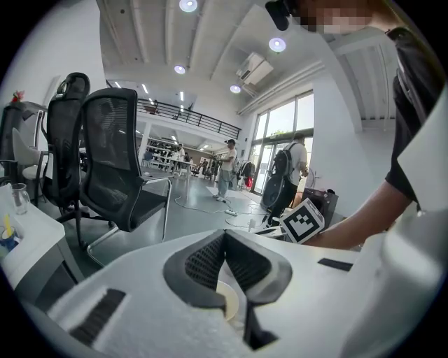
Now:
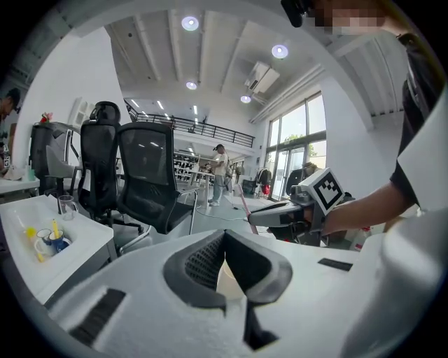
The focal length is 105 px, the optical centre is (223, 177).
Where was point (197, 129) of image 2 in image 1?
[182, 116]
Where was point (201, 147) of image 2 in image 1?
[185, 135]
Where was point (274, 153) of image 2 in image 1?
[259, 146]
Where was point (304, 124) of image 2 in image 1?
[291, 121]
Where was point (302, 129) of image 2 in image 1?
[289, 125]
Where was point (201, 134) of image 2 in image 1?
[185, 122]
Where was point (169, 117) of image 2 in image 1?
[153, 102]
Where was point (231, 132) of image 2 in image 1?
[217, 122]
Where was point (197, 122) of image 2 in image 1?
[183, 109]
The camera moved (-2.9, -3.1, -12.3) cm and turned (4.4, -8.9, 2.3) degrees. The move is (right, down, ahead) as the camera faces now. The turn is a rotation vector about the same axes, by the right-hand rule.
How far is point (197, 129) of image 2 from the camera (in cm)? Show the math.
Same point in image 1: (182, 116)
Lens distortion: too large to triangulate
Depth ≈ 555.1 cm
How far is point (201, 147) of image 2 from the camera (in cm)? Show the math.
Same point in image 1: (185, 135)
Lens distortion: small
Corrected for the turn = (185, 135) rotated by (-4.4, 8.9, -2.3) degrees = (202, 147)
Shift in x = 202 - 201 = 1 px, too small to triangulate
Depth ≈ 595.4 cm
